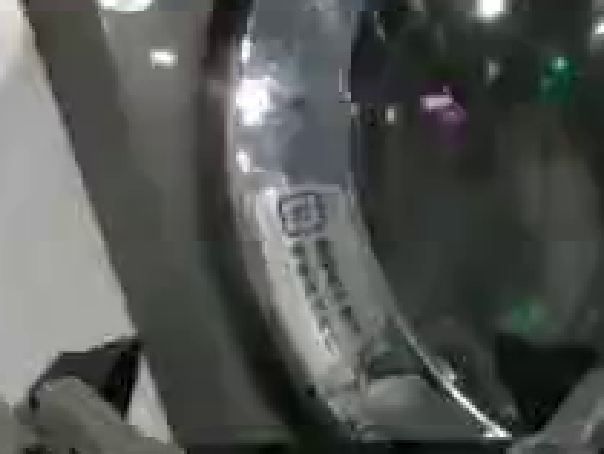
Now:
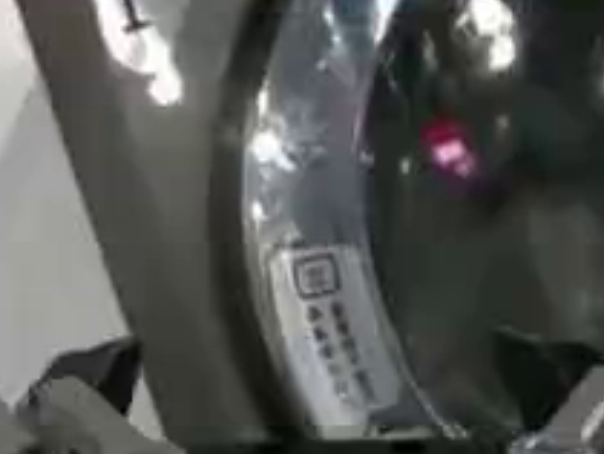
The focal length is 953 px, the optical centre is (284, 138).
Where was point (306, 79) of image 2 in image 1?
[291, 22]
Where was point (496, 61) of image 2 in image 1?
[484, 7]
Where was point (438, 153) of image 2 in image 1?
[426, 103]
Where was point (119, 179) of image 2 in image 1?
[104, 122]
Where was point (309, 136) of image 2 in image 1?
[295, 79]
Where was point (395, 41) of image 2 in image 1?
out of view
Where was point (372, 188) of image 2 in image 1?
[359, 130]
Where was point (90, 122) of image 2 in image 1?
[75, 64]
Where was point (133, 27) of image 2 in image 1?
out of view
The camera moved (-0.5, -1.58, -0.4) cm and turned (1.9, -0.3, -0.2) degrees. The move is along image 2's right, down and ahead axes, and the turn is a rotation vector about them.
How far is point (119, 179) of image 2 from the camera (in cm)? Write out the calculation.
Match in image 1: (104, 122)
Lens distortion: small
Without the rotation = (104, 122) rotated by (-1.9, 0.3, 0.2) degrees = (109, 153)
Parallax in y = 153 - 179 = -26 px
Pixels from centre = 153 - 138 = 15 px
Depth = (focal length * move down - pixels from centre * move ahead) / parallax = (953 * (-1.58) - 15 * (-0.4)) / (-26) = (-1505.74 - (-6)) / (-26) = -1499.74 / (-26) = 57.7 cm
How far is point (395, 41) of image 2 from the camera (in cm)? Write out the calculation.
Match in image 1: out of view, so can't triangulate
Depth by eye ~ 59.5 cm
